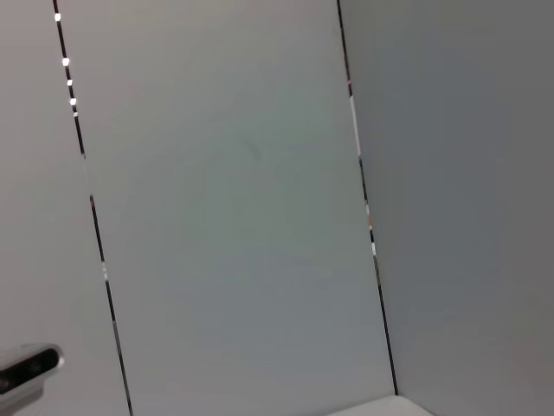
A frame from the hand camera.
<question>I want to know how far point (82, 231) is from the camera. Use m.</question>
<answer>0.73 metres, roughly.</answer>
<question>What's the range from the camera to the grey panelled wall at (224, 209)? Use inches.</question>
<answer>Roughly 31 inches.</answer>
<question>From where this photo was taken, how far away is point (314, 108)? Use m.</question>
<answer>Looks like 0.83 metres.</answer>
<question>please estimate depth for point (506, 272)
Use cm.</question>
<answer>That's 62 centimetres.</answer>
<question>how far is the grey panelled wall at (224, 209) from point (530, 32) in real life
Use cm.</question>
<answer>It's about 46 centimetres.</answer>
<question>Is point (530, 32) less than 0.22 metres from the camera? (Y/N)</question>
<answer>N.</answer>
